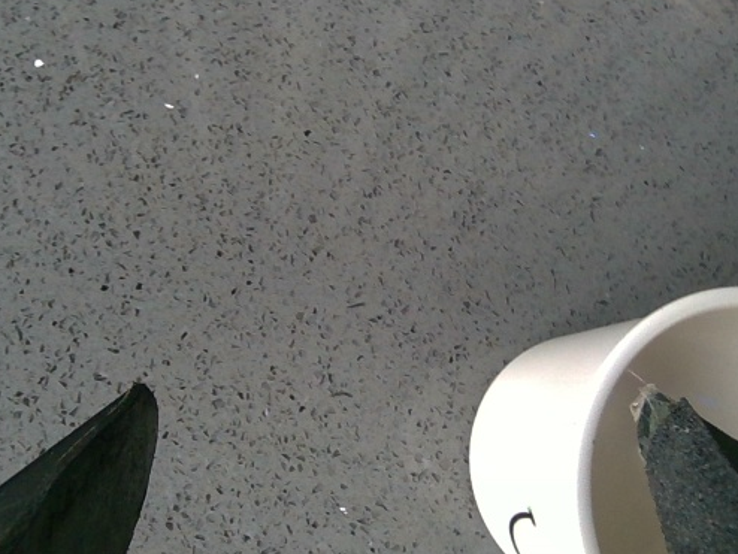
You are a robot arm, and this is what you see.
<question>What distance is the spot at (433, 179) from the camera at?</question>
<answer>It's roughly 22.7 centimeters from the lens.</answer>
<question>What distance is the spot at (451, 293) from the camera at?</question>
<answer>It's roughly 21.8 centimeters from the lens.</answer>
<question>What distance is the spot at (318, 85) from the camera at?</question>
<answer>It's roughly 22.7 centimeters from the lens.</answer>
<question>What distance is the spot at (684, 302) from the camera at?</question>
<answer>It's roughly 13.1 centimeters from the lens.</answer>
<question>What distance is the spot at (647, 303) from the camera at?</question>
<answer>It's roughly 23.0 centimeters from the lens.</answer>
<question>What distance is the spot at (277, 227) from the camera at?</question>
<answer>It's roughly 21.3 centimeters from the lens.</answer>
